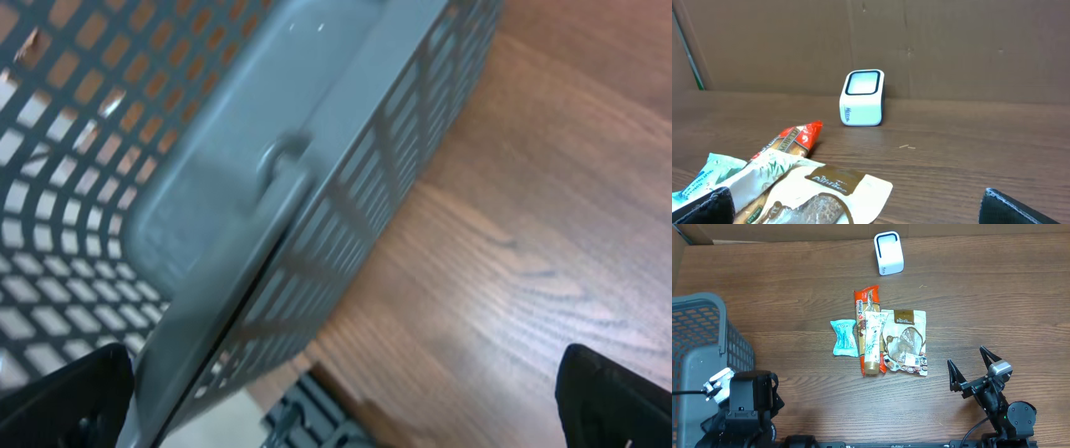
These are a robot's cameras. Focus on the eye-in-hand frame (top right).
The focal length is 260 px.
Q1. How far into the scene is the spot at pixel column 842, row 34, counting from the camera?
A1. roughly 0.649 m

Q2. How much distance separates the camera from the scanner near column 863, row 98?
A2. roughly 0.525 m

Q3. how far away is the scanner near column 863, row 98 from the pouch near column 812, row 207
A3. roughly 0.268 m

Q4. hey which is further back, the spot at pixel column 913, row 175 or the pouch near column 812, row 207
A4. the spot at pixel column 913, row 175

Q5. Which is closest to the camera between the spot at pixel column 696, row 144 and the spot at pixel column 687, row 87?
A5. the spot at pixel column 696, row 144

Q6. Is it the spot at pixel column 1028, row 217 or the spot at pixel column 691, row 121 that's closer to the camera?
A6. the spot at pixel column 1028, row 217

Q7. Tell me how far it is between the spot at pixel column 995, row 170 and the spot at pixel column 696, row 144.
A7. roughly 0.597 m

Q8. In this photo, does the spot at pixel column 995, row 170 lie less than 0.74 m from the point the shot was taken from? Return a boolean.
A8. true

